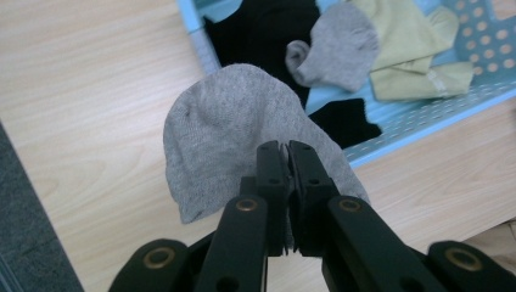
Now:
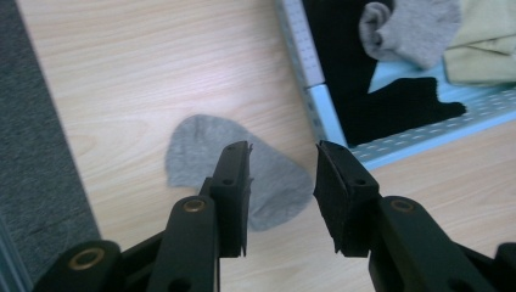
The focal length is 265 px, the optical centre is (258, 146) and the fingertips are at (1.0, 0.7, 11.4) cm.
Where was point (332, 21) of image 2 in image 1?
[261, 58]
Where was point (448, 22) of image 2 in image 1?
[368, 50]
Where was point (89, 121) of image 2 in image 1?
[50, 165]
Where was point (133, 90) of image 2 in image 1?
[88, 134]
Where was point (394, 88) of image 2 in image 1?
[326, 110]
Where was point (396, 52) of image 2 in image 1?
[321, 82]
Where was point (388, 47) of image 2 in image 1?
[311, 79]
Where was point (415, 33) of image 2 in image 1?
[336, 64]
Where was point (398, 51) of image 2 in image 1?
[323, 81]
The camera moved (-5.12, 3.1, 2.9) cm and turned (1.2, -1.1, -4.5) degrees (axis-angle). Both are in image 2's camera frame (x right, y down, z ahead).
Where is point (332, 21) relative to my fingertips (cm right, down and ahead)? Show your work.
In image 1: (261, 58)
Lens distortion: small
Corrected for the turn = (261, 58) rotated by (-1.2, 1.1, 4.5) degrees = (273, 65)
Parallax in x = 273 - 332 = -59 px
Pixels from centre = 273 - 258 = 15 px
Depth = (focal length · move right - pixels from centre · move ahead) / parallax = (265 · (-5.12) - 15 · 2.9) / (-59) = (-1356.8 - 43.5) / (-59) = -1400.3 / (-59) = 23.7 cm
Right of the camera = (x - centre x) · depth / focal length = (332 - 258) · 23.7 / 265 = 6.6 cm
Down from the camera = (y - centre y) · depth / focal length = (21 - 146) · 23.7 / 265 = -11.2 cm
From the fingertips = (right, down, depth) - fingertips = (6.6, -11.2, 23.7) - (1.0, 0.7, 11.4) = (5.6, -11.9, 12.3) cm
Between the fingers? no
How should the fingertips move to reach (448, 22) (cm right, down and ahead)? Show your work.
In image 1: (368, 50)
Lens distortion: small
Corrected for the turn = (368, 50) rotated by (-1.2, 1.1, 4.5) degrees = (380, 65)
Parallax in x = 380 - 448 = -68 px
Pixels from centre = 380 - 258 = 122 px
Depth = (focal length · move right - pixels from centre · move ahead) / parallax = (265 · (-5.12) - 122 · 2.9) / (-68) = (-1356.8 - 353.8) / (-68) = -1710.6 / (-68) = 25.2 cm
Right of the camera ≈ 18.3 cm
Down from the camera ≈ -11.9 cm
From the fingertips = (right, down, depth) - fingertips = (18.3, -11.9, 25.2) - (1.0, 0.7, 11.4) = (17.3, -12.6, 13.8) cm
Between the fingers? no
